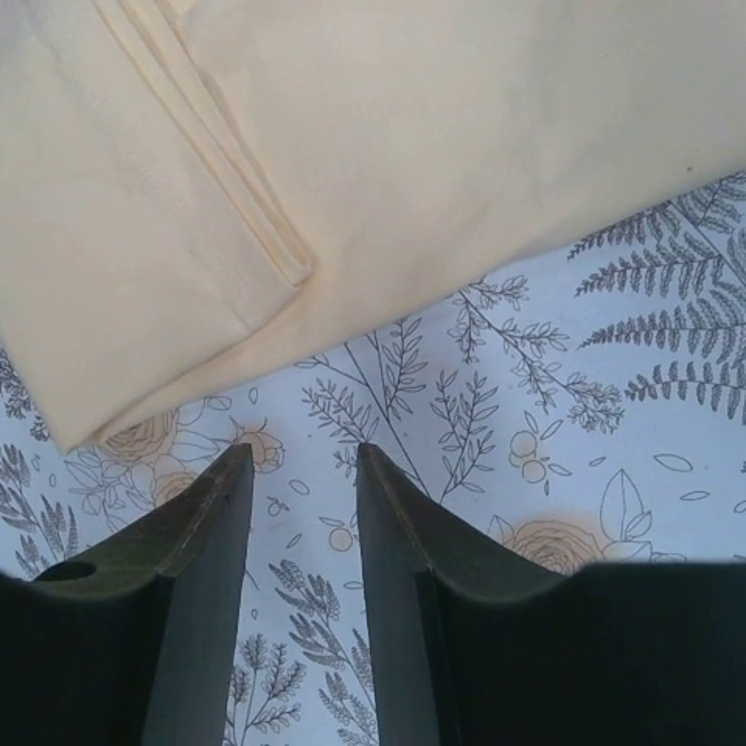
> Horizontal alignment with the cloth at pixel column 188, row 193 requires moving which way, left or right?
Left.
> How far is the bare floral table covering from my fingertips, in centimeters?
Around 11.9cm.
